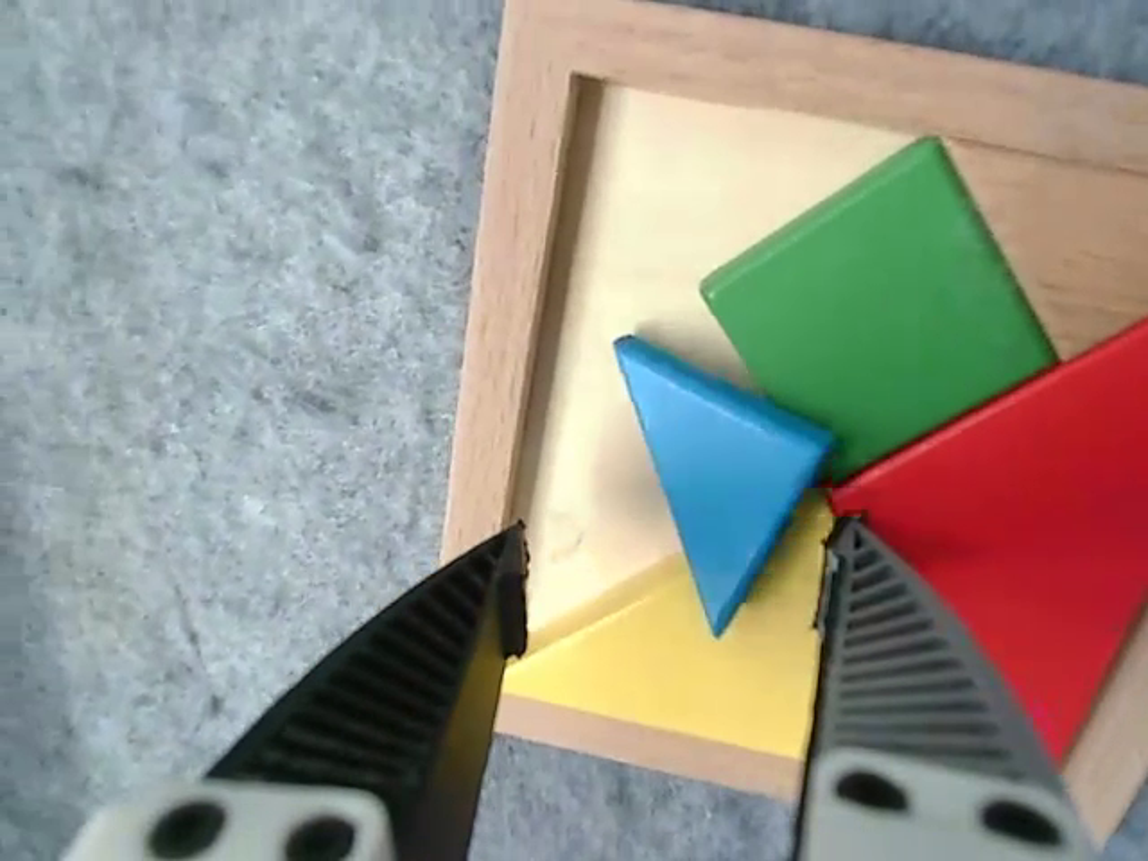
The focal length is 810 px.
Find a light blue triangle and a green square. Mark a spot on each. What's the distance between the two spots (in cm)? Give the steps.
Light blue triangle: pixel (729, 474), depth ≈ 11.6 cm
Green square: pixel (879, 304), depth ≈ 11.1 cm
Gap in the image plane ≈ 3.1 cm
Depth gap = 11.6 − 11.1 = 0.5 cm
Total distance = √(gap in the image plane² + depth gap²) = √(3.1² + 0.5²) = 3.1 cm
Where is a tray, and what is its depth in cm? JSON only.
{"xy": [522, 271], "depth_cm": 11.7}
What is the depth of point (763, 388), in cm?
11.9
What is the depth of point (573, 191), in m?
0.117
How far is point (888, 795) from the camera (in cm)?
7.5
